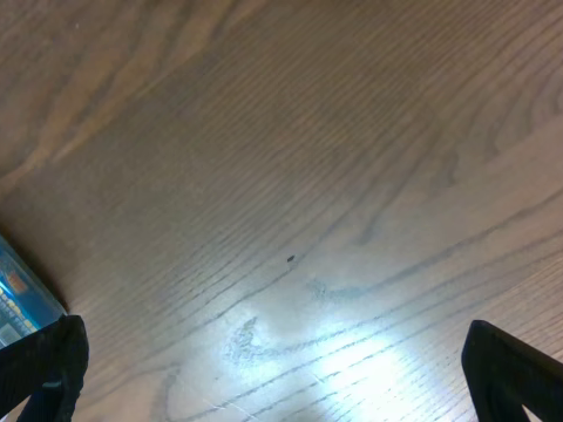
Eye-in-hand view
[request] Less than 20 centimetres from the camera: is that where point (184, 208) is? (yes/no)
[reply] No
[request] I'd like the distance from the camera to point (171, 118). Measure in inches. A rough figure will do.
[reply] 10 inches
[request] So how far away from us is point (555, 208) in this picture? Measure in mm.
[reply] 282 millimetres
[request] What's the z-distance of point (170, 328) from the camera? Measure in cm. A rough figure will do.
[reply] 30 centimetres
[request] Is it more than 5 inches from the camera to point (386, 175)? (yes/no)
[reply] Yes
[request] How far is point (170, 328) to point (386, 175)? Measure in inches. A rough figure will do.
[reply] 8 inches
